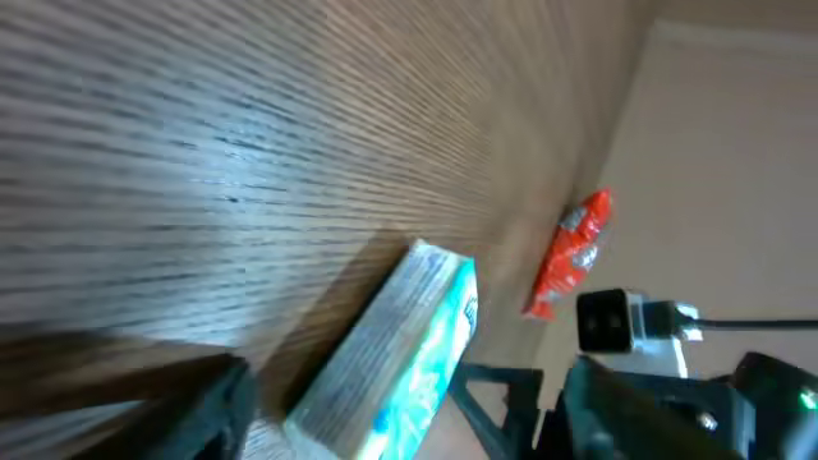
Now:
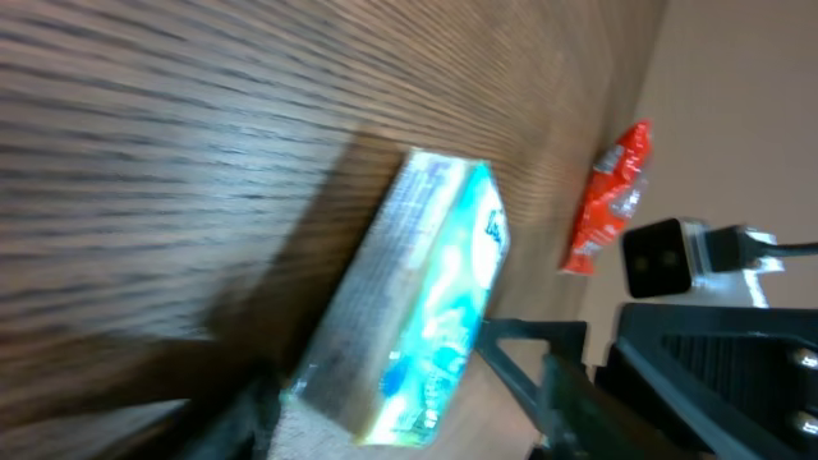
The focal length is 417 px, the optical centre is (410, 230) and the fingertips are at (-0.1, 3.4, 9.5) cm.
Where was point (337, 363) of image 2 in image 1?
[337, 400]
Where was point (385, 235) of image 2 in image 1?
[387, 303]
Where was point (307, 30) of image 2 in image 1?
[361, 166]
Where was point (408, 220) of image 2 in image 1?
[406, 293]
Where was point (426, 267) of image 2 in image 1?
[420, 333]
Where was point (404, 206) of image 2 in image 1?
[405, 281]
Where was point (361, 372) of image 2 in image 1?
[358, 410]
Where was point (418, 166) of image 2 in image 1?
[420, 253]
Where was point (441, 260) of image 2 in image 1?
[431, 328]
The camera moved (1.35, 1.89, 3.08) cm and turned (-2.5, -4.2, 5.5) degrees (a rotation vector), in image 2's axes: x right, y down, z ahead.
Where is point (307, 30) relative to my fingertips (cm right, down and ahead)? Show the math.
Match in image 1: (361, 166)
Lens distortion: small
Without the rotation = (361, 166) rotated by (2.5, 4.2, -5.5) degrees = (385, 151)
Disparity in y = 151 − 30 = 121 px
Pixels from centre = 151 − 230 = -79 px
Depth = (focal length × move down − pixels from centre × move ahead) ÷ disparity = (417 × 1.89 − (-79) × 3.08) ÷ 121 = (788.13 − (-243.32)) ÷ 121 = 1031.45 ÷ 121 = 8.5 cm
Right of the camera = (x − centre x) × depth ÷ focal length = (307 − 410) × 8.5 ÷ 417 = -2.1 cm
Down from the camera = (y − centre y) × depth ÷ focal length = (30 − 230) × 8.5 ÷ 417 = -4.1 cm
From the fingertips = (right, down, depth) − fingertips = (-2.1, -4.1, 8.5) − (-0.1, 3.4, 9.5) = (-2.0, -7.5, -1.0) cm
Between the fingers? no
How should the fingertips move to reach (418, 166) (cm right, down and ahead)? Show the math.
Match in image 1: (420, 253)
Lens distortion: small
Without the rotation = (420, 253) rotated by (2.5, 4.2, -5.5) degrees = (452, 232)
Disparity in y = 232 − 166 = 66 px
Pixels from centre = 232 − 230 = 2 px
Depth = (focal length × move down − pixels from centre × move ahead) ÷ disparity = (417 × 1.89 − 2 × 3.08) ÷ 66 = (788.13 − 6.16) ÷ 66 = 781.97 ÷ 66 = 11.8 cm
Right of the camera = (x − centre x) × depth ÷ focal length = (418 − 410) × 11.8 ÷ 417 = 0.2 cm
Down from the camera = (y − centre y) × depth ÷ focal length = (166 − 230) × 11.8 ÷ 417 = -1.8 cm
From the fingertips = (right, down, depth) − fingertips = (0.2, -1.8, 11.8) − (-0.1, 3.4, 9.5) = (0.3, -5.2, 2.3) cm
Between the fingers? no
